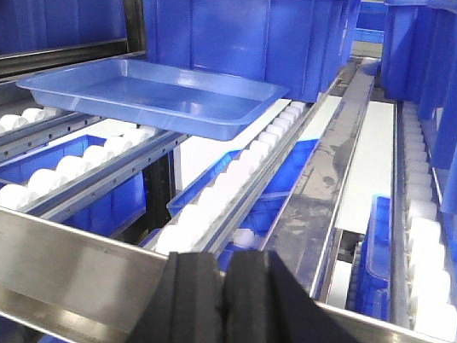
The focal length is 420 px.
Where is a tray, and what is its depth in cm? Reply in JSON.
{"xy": [161, 94], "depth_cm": 68.1}
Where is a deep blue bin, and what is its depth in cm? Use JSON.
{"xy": [237, 26], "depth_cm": 69.3}
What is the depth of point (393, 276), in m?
0.307
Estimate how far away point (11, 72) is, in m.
0.746
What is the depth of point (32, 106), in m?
0.660
